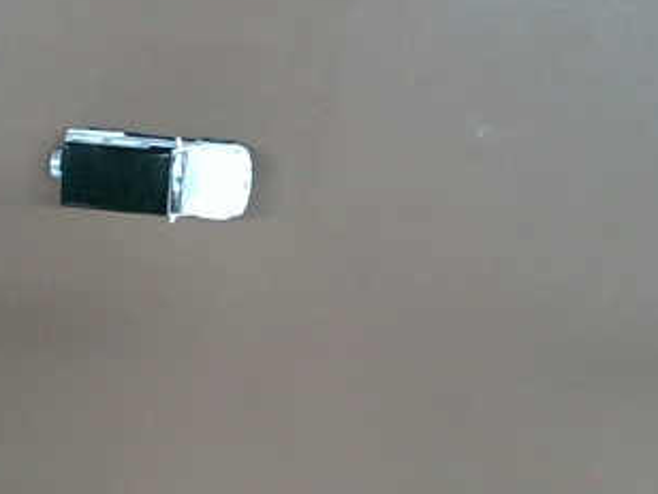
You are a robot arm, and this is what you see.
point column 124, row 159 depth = 528 mm.
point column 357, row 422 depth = 621 mm.
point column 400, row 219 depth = 586 mm.
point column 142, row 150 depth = 528 mm.
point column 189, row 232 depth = 576 mm.
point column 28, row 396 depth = 597 mm.
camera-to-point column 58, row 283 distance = 577 mm.
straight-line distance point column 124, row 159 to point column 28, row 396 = 204 mm.
